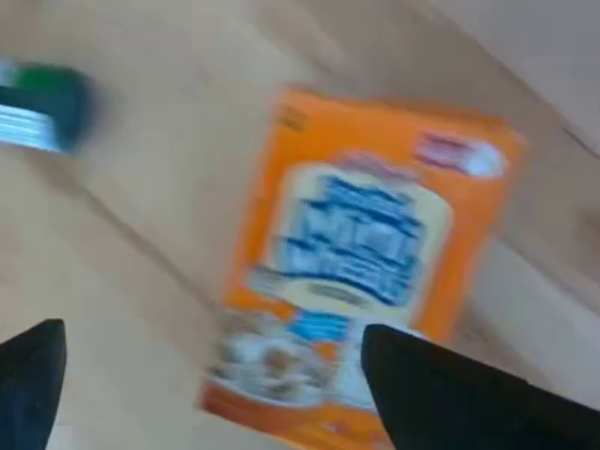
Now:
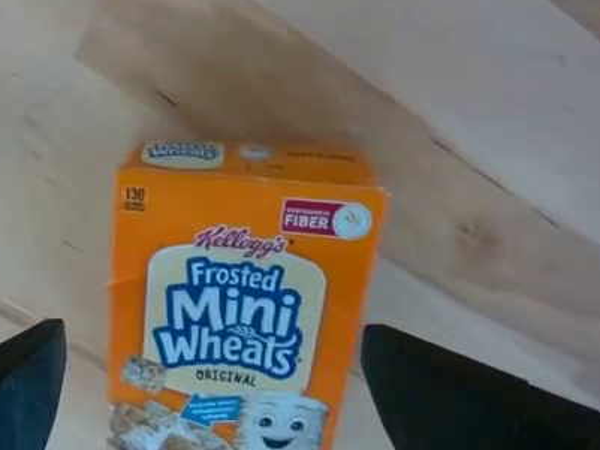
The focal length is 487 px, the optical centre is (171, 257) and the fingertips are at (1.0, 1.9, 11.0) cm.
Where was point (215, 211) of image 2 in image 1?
[360, 138]
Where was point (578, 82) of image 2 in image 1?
out of view
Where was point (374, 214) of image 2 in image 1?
[506, 158]
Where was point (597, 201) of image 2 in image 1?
out of view
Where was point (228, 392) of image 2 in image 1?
[337, 311]
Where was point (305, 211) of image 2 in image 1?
[441, 147]
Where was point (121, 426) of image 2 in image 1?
[230, 331]
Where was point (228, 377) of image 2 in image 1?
[340, 295]
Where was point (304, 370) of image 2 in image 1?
[416, 300]
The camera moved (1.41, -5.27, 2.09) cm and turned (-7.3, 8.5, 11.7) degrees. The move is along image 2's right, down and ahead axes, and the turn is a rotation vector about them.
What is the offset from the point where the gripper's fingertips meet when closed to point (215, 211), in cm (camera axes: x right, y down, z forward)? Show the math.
Match in image 1: (360, 138)
Lens distortion: small
Corrected for the turn = (360, 138) rotated by (7.3, -8.5, -11.7) degrees = (254, 47)
Disparity in y = 47 - 211 = -164 px
Pixels from centre = 47 - 257 = -210 px
Depth = (focal length * move down - pixels from centre * move ahead) / disparity = (487 * (-5.27) - (-210) * 2.09) / (-164) = (-2566.49 - (-438.9)) / (-164) = -2127.59 / (-164) = 13.0 cm
Right of the camera = (x - centre x) * depth / focal length = (215 - 171) * 13.0 / 487 = 1.2 cm
Down from the camera = (y - centre y) * depth / focal length = (211 - 257) * 13.0 / 487 = -1.2 cm
Offset = (right, down, depth) - fingertips = (1.2, -1.2, 13.0) - (1.0, 1.9, 11.0) = (0.2, -3.1, 2.0) cm
Between the fingers? no
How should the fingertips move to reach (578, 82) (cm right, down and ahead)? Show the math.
Match in image 1: out of view, so can't triangulate
Depth by eye: about 14.4 cm
Right of the camera: about 12.2 cm
Down from the camera: about -5.2 cm
Offset = (right, down, depth) - fingertips = (12.2, -5.2, 14.4) - (1.0, 1.9, 11.0) = (11.2, -7.1, 3.4) cm
Between the fingers? no
